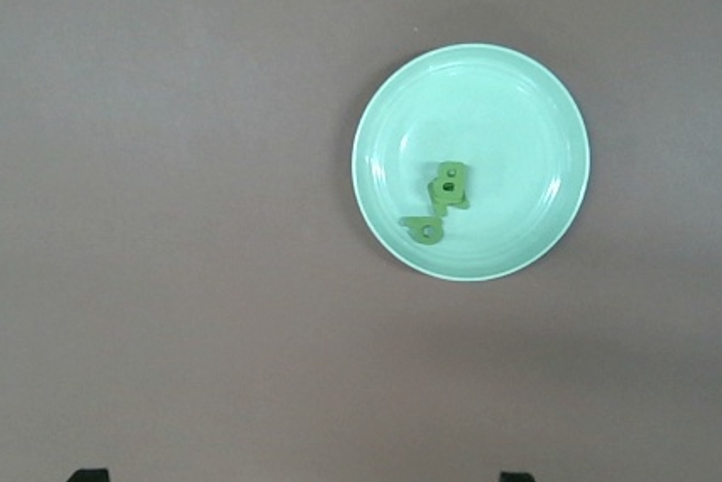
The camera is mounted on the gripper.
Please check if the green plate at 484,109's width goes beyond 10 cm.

yes

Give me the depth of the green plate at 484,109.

56.8 cm

